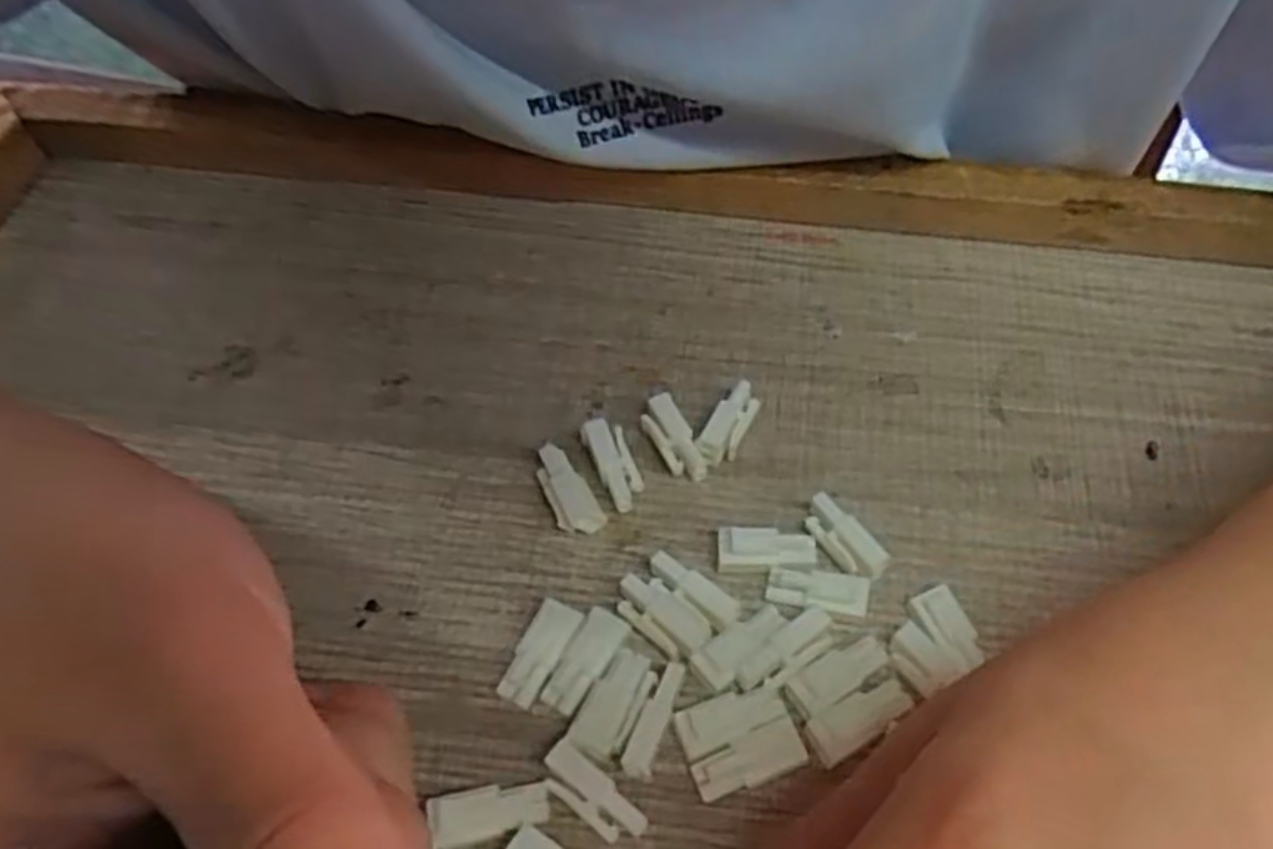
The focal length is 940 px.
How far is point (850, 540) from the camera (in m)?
0.24
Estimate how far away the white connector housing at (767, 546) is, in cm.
24.1
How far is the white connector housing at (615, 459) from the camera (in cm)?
25.4
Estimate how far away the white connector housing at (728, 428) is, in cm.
26.3
